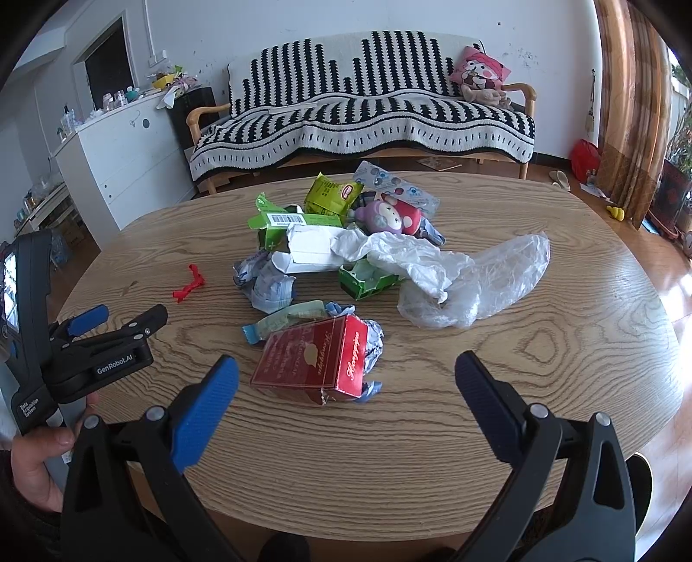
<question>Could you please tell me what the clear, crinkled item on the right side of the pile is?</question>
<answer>A plastic bag</answer>
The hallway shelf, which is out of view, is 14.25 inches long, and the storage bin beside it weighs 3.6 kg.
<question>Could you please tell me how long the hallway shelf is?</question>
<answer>The hallway shelf is 14.25 inches long.</answer>
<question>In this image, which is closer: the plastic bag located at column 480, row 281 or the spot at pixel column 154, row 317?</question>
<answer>The spot at pixel column 154, row 317</answer>
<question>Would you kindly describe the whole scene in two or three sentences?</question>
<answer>A rounded wood-grain table holds a heap of boxes, wrappers, plastic and a soft toy, with a small red object lying apart to the left. Dark gripper jaws reach in from the bottom, and a hand holds a similar device at the left edge. Behind the table are a seat with a black-and-white patterned cover, a white cabinet and a brown curtain.</answer>
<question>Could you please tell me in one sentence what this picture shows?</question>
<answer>A pile of empty packaging and other small items sits on a rounded wood-grain table in a living room, with gripper jaws in the foreground.</answer>
